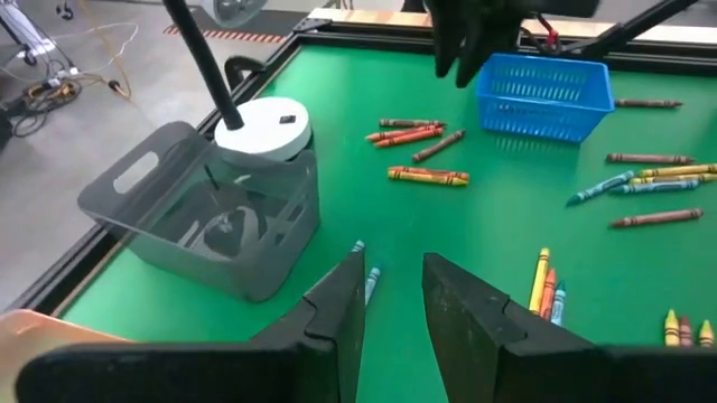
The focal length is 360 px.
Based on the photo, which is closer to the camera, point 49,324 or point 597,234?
point 49,324

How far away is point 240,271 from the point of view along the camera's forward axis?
29.1 centimetres

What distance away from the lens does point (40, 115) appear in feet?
7.47

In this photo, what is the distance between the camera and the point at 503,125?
1.522 feet

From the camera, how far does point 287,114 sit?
48.6cm

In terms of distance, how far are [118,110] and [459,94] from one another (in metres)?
2.43

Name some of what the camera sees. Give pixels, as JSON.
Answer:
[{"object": "blue crayon", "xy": [372, 275]}]

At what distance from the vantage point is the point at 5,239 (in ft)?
5.20

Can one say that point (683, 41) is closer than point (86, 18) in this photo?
Yes

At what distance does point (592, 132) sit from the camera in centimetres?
45.9

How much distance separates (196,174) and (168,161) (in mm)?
40

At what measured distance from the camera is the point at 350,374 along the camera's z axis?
7.3 cm

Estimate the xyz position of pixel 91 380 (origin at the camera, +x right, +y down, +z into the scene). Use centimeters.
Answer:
(-2.7, 1.7, 3.6)

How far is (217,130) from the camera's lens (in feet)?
1.56

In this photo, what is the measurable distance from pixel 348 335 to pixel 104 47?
3.71 meters

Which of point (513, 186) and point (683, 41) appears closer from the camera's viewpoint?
point (513, 186)

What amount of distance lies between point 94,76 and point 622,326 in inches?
126.92

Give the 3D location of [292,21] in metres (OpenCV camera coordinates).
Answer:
(-0.555, -1.480, 2.917)
